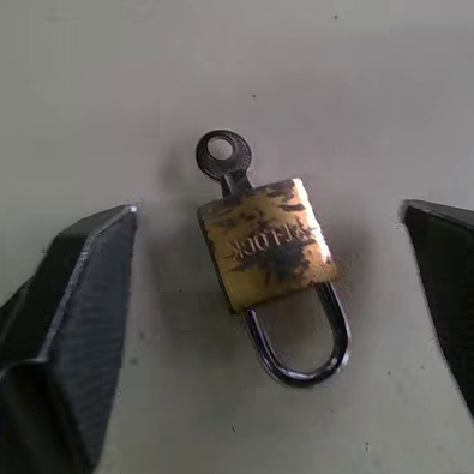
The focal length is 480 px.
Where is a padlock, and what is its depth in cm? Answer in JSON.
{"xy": [269, 252], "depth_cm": 9.3}
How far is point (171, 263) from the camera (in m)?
0.11
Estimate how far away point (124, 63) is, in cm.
12.0
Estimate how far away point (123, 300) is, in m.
0.09
